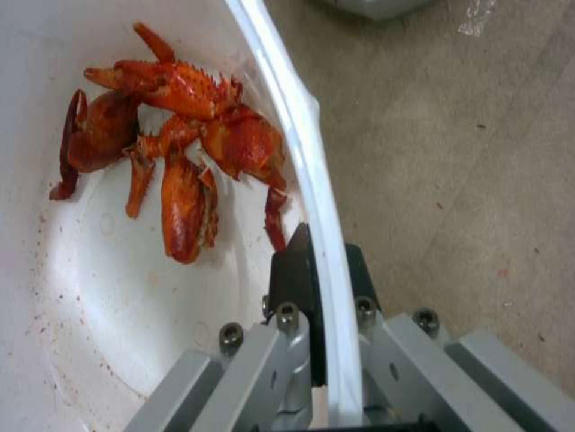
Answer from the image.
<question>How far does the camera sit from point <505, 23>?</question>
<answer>Roughly 611mm from the viewpoint.</answer>
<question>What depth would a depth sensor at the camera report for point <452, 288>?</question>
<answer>About 690mm from the camera.</answer>
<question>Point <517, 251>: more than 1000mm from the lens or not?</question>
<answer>No</answer>
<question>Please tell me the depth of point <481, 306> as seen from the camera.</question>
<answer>678mm from the camera.</answer>
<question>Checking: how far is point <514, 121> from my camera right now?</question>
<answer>625mm or so.</answer>
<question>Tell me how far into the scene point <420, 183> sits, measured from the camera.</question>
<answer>About 690mm from the camera.</answer>
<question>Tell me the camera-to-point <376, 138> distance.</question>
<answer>Maybe 710mm.</answer>
